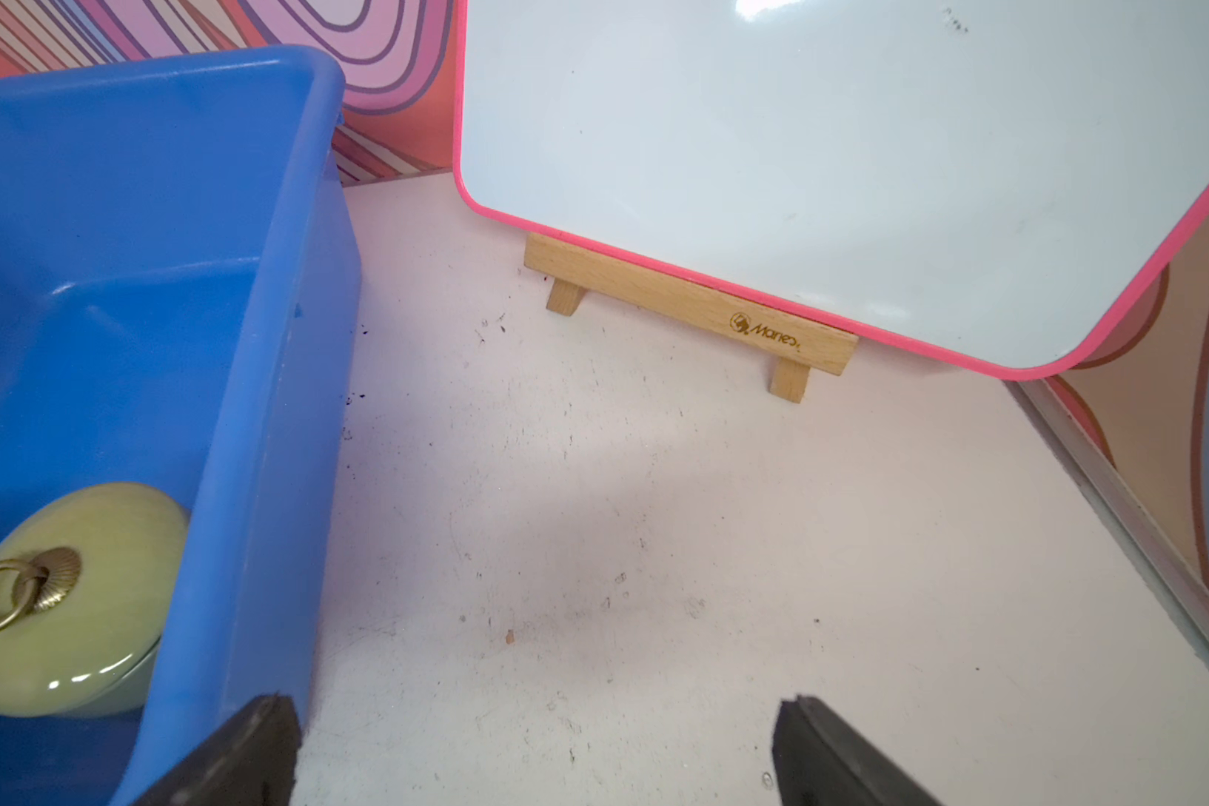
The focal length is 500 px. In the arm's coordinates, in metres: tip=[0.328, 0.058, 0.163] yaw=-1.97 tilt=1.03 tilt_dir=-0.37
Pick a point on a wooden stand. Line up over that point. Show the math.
Wooden stand: at (802, 343)
Where the gripper would land: (564, 761)
Offset right in the picture ≈ 0.130 m
Offset up in the picture ≈ 0.176 m
Picture right, in the arm's axes = (cos(yaw), sin(yaw)) = (cos(-1.97), sin(-1.97)) = (-0.389, -0.921)
Picture up, in the arm's axes = (-sin(yaw), cos(yaw)) = (0.921, -0.389)
Move = offset right × picture right + offset up × picture up = 0.130 × (-0.389, -0.921) + 0.176 × (0.921, -0.389) = (0.112, -0.188) m
New position = tip + move = (0.328, 0.058) + (0.112, -0.188) = (0.440, -0.130) m
Length of the move = √(0.112² + (-0.188)²) = 0.219 m
Lined up already (within 0.02 m)? 0.219 ≥ 0.02, so no
